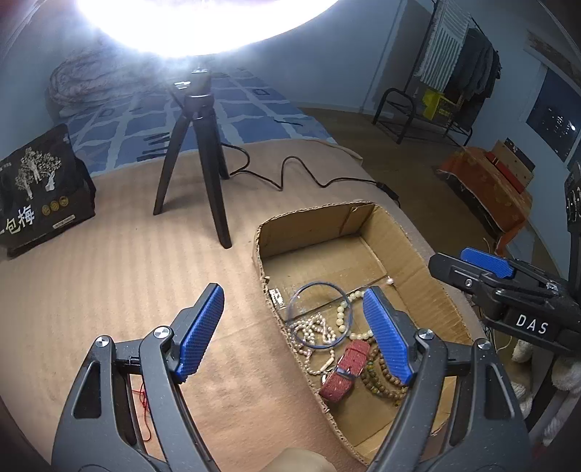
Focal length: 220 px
Q: how about the red watch strap located at (345, 370), is it farther than 20 centimeters from the camera
A: no
Q: Estimate the distance that separates the tripod located at (209, 154) and the spot at (272, 141). Use cm. Digits only.
A: 26.0
Q: How far back from the lens is the tripod located at (209, 154) in cm? Digits only.
A: 21.2
Q: For the tan blanket located at (108, 290) and the spot at (427, 246), which is farther from the camera?
A: spot at (427, 246)
Q: So how far away from us is the spot at (399, 404) in this picture in cm? Digits only.
A: 16.7
Q: please estimate depth for the spot at (374, 159)
Use cm. Digits only.
A: 120.7
Q: If you measured straight from the tan blanket located at (108, 290) to the red watch strap located at (345, 370) with a ruler, what would you get in cm? Digits only.
A: 26.0
Q: If I'm looking through this camera, how far away is the spot at (400, 97) in cm? Digits only.
A: 155.8
